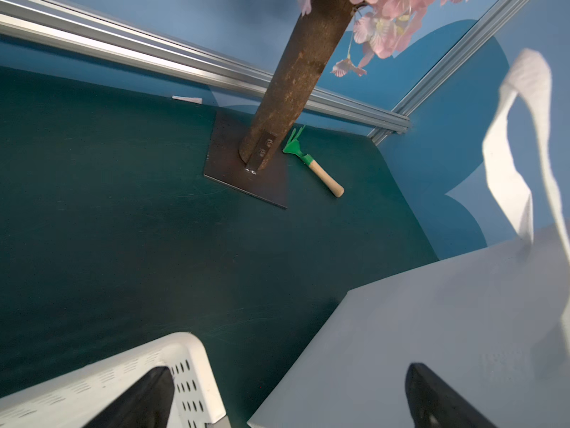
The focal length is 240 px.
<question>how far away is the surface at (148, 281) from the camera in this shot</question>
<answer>24.8 cm</answer>
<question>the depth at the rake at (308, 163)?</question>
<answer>47.9 cm</answer>
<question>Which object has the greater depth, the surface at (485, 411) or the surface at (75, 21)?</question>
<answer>The surface at (75, 21)</answer>
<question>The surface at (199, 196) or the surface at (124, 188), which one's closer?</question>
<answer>The surface at (124, 188)</answer>
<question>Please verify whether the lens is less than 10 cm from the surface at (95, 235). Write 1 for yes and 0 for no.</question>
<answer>0</answer>
